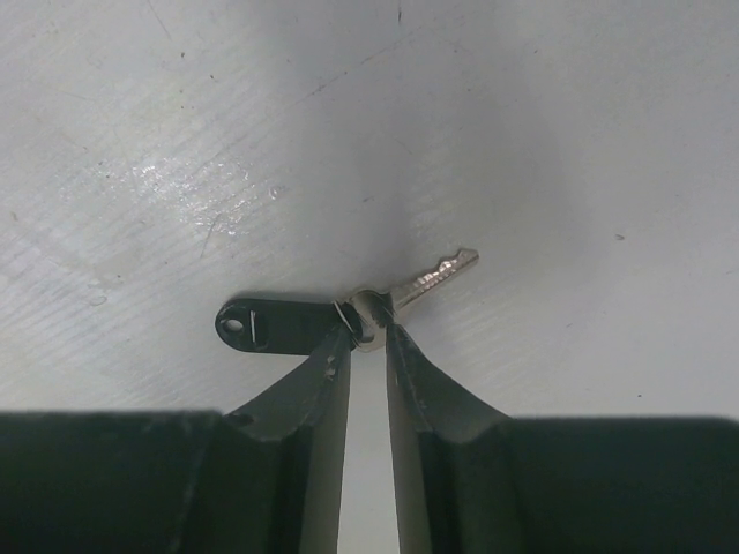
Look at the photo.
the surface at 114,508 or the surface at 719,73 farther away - the surface at 719,73
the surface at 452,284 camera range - 0.155 meters
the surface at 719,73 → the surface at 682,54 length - 0.014 meters
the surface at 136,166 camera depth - 0.128 meters
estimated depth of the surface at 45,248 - 0.136 meters
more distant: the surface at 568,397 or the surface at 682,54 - the surface at 568,397
